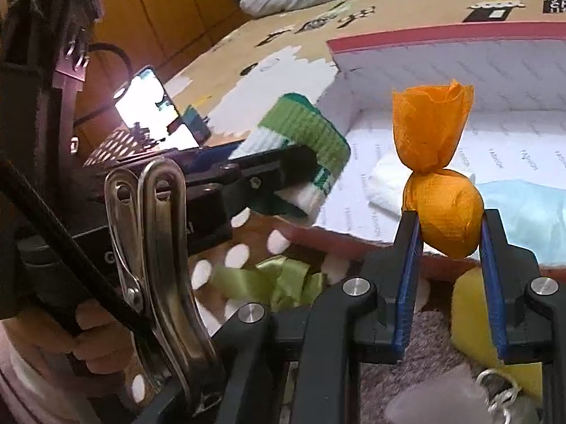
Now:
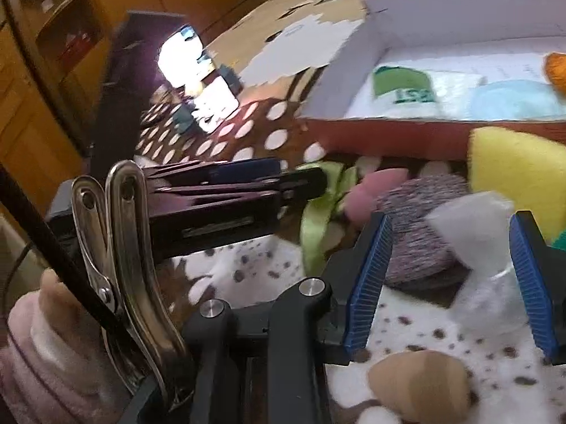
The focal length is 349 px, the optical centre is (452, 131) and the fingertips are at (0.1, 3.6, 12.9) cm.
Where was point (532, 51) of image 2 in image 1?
[531, 130]
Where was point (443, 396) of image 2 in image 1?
out of view
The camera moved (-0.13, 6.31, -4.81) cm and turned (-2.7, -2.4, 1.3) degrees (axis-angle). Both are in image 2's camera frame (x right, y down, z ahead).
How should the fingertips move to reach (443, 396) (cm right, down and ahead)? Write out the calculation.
In image 1: out of view, so can't triangulate
Estimated depth ~ 12.4 cm
Right of the camera ~ -0.4 cm
Down from the camera ~ 12.0 cm
From the fingertips = (right, down, depth) - fingertips = (-0.4, 12.0, 12.4) - (0.1, 3.6, 12.9) = (-0.5, 8.4, -0.5) cm
Is that point where the fingertips would close? no
